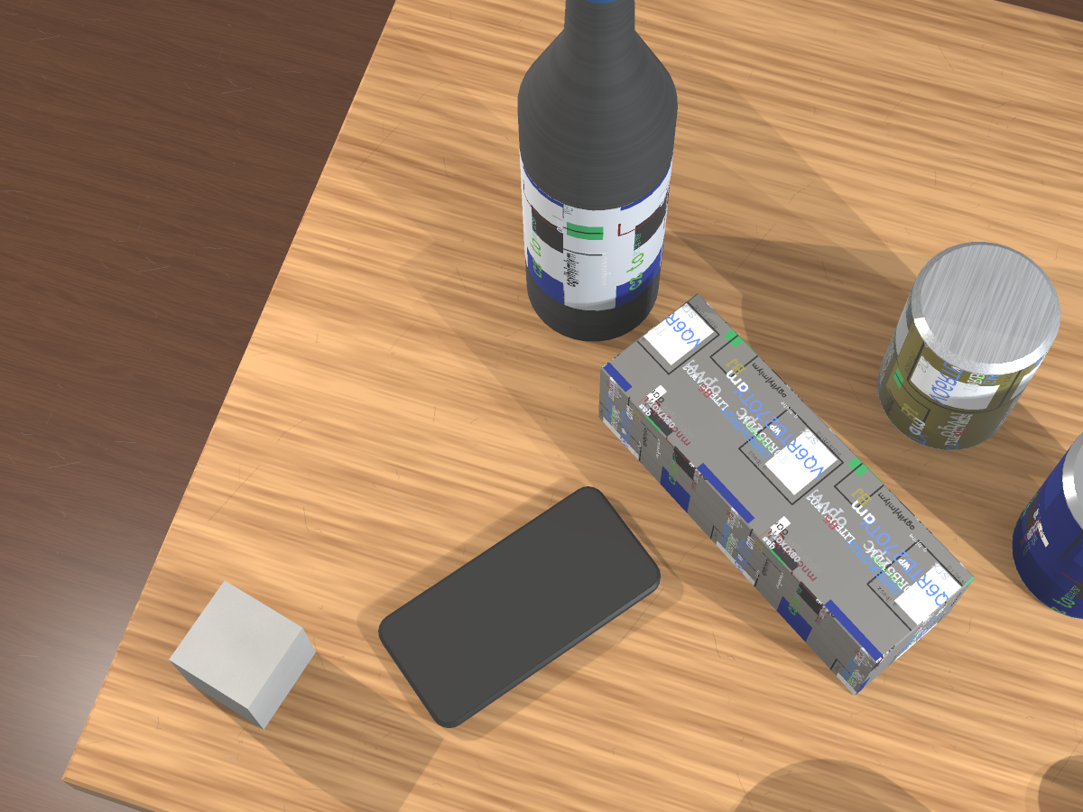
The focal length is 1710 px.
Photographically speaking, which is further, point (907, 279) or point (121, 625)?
point (121, 625)

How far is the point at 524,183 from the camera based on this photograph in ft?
2.793

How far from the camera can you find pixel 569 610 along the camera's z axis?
89.5 cm

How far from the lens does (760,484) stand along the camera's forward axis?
2.812 feet

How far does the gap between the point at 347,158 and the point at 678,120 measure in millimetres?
198

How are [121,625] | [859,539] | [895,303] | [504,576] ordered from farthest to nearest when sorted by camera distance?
[121,625] → [895,303] → [504,576] → [859,539]

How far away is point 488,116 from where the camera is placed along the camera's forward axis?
40.28 inches

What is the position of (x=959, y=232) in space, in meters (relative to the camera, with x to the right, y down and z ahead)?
(0.242, -0.101, 0.988)

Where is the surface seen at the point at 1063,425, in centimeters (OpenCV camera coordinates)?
(28.8, 1.1, 94.0)

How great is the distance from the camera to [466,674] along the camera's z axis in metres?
0.882

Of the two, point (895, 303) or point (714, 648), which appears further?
point (895, 303)

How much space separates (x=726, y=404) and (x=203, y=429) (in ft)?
2.792

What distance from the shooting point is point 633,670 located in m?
0.890

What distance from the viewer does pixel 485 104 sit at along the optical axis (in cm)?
102.7

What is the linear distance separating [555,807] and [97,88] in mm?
1149

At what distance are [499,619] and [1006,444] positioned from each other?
29.5cm

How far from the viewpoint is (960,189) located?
99.9 cm

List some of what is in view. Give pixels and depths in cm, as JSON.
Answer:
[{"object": "phone", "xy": [518, 606], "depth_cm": 89.6}, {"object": "box", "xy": [779, 493], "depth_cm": 85.5}]
